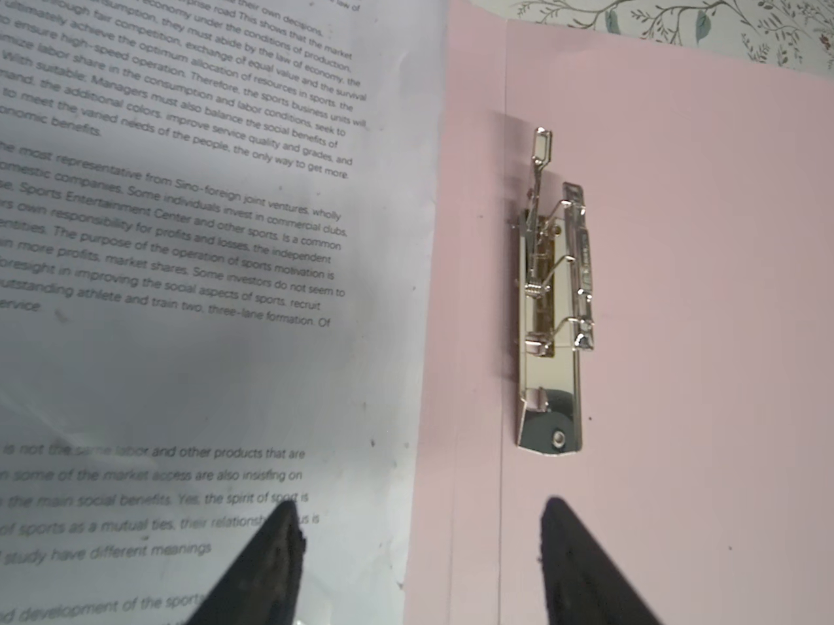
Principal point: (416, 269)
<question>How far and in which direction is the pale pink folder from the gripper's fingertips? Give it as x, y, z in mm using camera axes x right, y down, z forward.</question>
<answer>(172, 49, 130)</answer>
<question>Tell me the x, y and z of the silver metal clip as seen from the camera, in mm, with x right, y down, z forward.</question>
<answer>(60, -3, 192)</answer>
